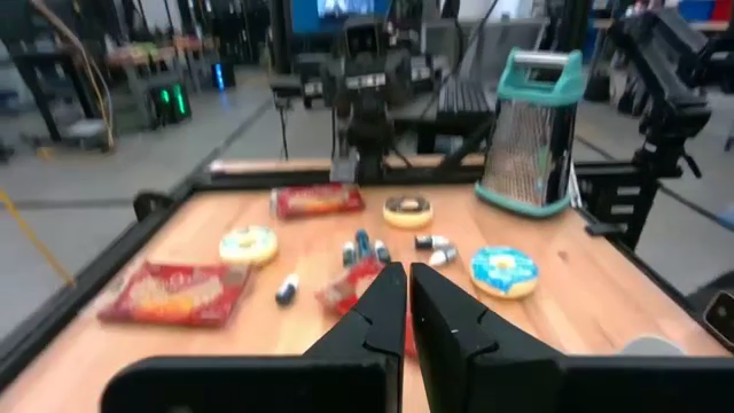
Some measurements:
In this picture, how far from the camera is the spot at pixel column 481, row 158, in cm? Digits only.

81.8

The spot at pixel column 276, row 18 and the spot at pixel column 69, row 336: which is further from the camera?

spot at pixel column 276, row 18

Determine the distance from the spot at pixel column 276, row 18 to the spot at pixel column 251, row 279. Use cm. Digits only.

88.6

distance from camera to the spot at pixel column 287, row 234, in cm? Digits only.

60.0

I'd like the distance from the camera to the spot at pixel column 118, row 216. Use cm. Digits only.

242.6

I want the one farther from the camera, the spot at pixel column 251, row 279 or the spot at pixel column 9, row 221.

spot at pixel column 9, row 221

